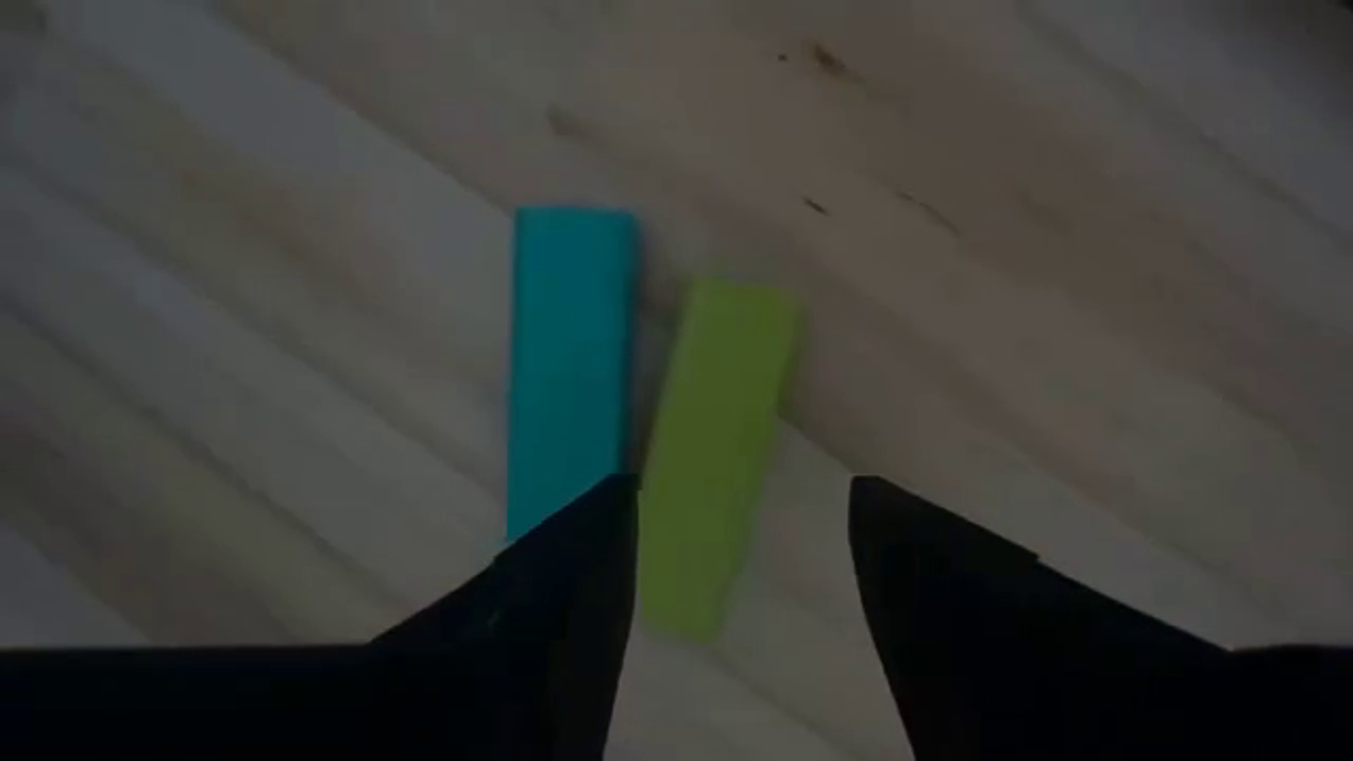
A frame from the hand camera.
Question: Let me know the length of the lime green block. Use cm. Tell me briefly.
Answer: Roughly 7.7 cm.

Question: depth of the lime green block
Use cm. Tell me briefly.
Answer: 14.7 cm or so.

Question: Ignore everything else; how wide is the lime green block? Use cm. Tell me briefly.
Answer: About 2.6 cm, judging by the image.

